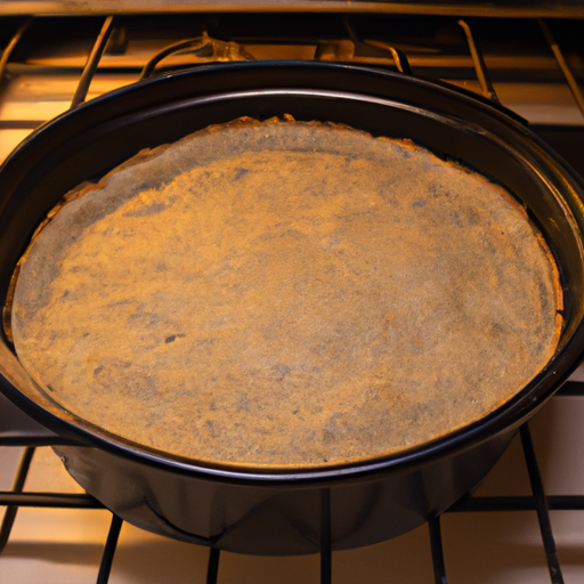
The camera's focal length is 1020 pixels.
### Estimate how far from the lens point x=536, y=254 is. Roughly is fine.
433 mm.

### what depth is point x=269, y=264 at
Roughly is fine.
440 mm.

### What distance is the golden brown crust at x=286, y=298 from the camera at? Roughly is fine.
426 mm.

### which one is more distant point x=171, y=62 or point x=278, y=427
Point x=171, y=62.

